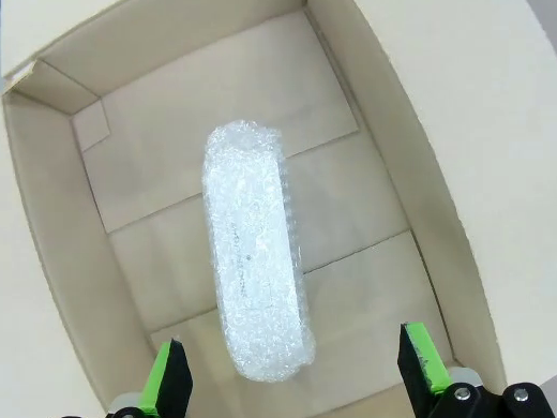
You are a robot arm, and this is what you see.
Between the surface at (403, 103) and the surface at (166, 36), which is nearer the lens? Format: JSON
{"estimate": "surface at (403, 103)"}
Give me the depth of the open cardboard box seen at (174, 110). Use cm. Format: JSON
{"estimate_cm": 32.3}
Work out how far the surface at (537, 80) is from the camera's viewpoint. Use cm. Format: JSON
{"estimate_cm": 20.0}
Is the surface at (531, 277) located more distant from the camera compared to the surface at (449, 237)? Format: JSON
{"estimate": false}
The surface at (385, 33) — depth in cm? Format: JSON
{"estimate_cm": 21.1}
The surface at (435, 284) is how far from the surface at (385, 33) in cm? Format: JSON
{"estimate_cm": 19.9}
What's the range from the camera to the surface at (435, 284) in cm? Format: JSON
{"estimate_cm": 29.8}
